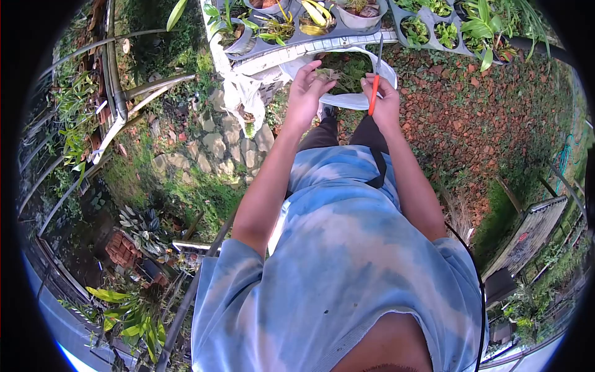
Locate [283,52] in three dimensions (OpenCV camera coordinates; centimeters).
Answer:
(-7.1, -38.4, 42.7)

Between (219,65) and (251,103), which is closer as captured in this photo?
(219,65)

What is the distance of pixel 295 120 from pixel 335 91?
2.150 feet

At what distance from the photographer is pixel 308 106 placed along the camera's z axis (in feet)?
1.093

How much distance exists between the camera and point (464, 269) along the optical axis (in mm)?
203

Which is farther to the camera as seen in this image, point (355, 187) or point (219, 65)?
point (219, 65)

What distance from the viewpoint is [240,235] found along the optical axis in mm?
354

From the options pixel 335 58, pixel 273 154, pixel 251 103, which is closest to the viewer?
pixel 273 154

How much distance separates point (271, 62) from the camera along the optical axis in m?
0.454

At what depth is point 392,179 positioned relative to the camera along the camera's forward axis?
42.2 cm

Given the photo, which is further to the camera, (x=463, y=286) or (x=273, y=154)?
(x=273, y=154)

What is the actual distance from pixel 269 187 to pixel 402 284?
27.8 centimetres

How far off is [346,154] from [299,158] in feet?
0.422

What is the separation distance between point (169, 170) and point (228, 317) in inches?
77.14

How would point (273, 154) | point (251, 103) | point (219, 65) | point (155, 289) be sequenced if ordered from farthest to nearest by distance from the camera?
point (155, 289) → point (251, 103) → point (219, 65) → point (273, 154)

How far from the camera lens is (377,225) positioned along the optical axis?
26.5 centimetres

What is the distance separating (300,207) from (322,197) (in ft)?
0.143

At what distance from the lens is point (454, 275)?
0.633ft

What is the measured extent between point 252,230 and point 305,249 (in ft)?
0.501

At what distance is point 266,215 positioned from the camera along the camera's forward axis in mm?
360

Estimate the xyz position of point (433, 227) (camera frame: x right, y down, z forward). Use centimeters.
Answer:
(25.5, 7.6, 32.3)

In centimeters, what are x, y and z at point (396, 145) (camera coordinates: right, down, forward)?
(18.9, -9.7, 37.0)

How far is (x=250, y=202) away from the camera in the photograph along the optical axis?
1.171ft
